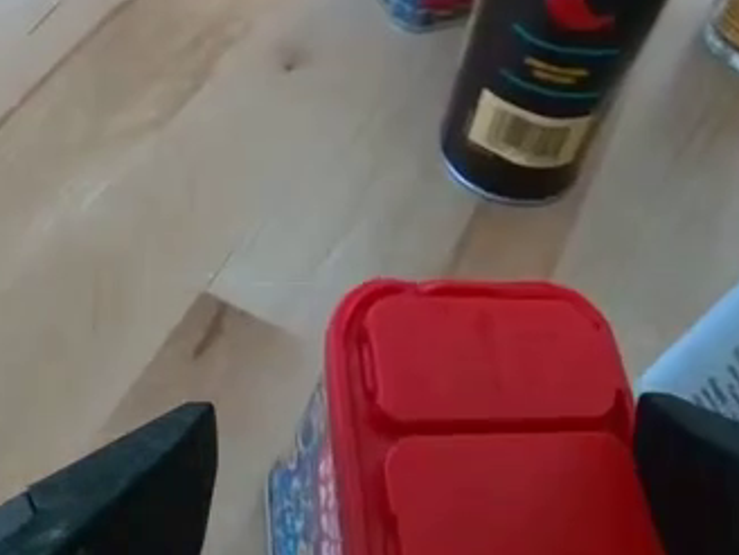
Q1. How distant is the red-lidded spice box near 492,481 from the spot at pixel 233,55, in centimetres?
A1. Roughly 18.7 cm

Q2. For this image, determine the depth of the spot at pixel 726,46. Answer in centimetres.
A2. Roughly 26.7 cm

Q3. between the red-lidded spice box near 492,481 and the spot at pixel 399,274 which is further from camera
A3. The spot at pixel 399,274

